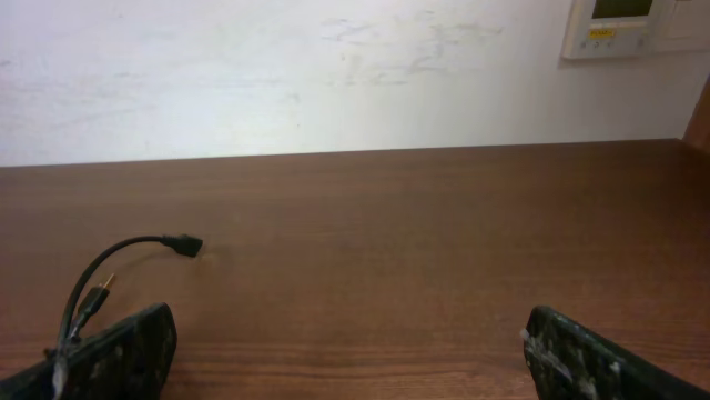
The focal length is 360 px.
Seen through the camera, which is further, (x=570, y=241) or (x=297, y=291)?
(x=570, y=241)

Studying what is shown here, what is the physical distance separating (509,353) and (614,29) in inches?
20.09

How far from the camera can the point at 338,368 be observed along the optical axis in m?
0.27

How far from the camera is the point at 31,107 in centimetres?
58.4

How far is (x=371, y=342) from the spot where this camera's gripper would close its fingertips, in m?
0.21

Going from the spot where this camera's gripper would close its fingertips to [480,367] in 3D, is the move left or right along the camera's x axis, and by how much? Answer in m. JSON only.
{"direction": "right", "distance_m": 0.096}

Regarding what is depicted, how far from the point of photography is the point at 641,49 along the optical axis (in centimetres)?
53.4

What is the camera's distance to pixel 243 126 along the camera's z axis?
600 millimetres

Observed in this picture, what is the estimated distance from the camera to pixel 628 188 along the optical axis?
477 millimetres

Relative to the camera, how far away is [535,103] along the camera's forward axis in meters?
0.58

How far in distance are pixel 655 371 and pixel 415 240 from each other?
341mm

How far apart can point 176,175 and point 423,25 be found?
446mm

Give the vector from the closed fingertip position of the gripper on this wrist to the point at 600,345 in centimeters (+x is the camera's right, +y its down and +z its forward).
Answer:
(4.9, -0.6, -2.5)

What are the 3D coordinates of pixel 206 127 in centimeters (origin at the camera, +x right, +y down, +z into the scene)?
(-24.3, -11.9, 60.1)

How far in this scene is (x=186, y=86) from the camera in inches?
22.37

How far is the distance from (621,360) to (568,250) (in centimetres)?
35.9

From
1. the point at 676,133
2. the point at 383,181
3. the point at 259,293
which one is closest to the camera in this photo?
the point at 259,293

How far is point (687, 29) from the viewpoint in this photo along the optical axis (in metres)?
0.52

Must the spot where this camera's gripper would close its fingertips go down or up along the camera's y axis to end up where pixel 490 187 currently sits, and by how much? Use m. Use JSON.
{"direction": "up", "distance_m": 0.050}

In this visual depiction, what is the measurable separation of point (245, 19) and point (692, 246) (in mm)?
615

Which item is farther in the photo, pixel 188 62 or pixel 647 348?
pixel 188 62

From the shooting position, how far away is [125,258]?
0.40m

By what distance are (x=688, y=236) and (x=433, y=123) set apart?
1.161 ft

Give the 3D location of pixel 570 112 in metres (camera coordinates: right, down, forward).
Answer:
(0.361, -0.141, 0.590)

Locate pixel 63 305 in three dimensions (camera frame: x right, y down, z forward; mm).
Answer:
(-275, 102, 340)

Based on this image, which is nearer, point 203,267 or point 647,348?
point 647,348

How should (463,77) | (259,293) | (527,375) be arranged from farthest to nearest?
(463,77), (259,293), (527,375)
